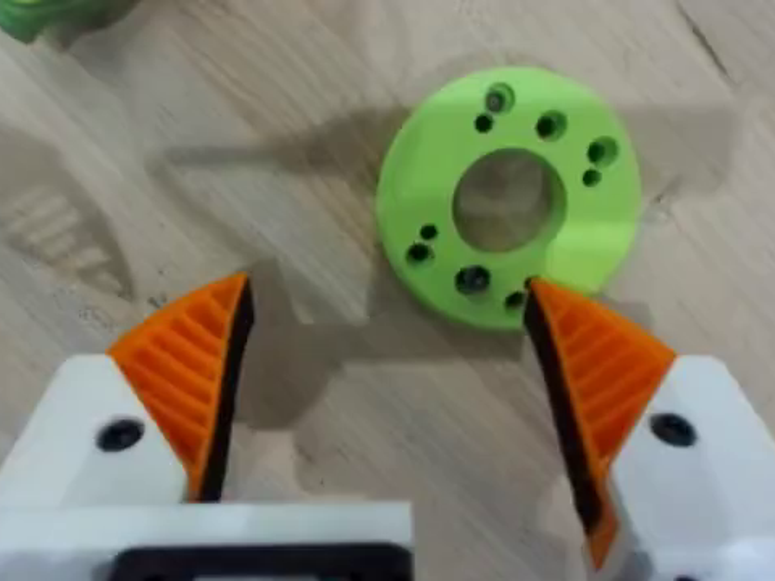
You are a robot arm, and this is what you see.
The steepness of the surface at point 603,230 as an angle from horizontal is 4 degrees.
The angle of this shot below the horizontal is 76 degrees.
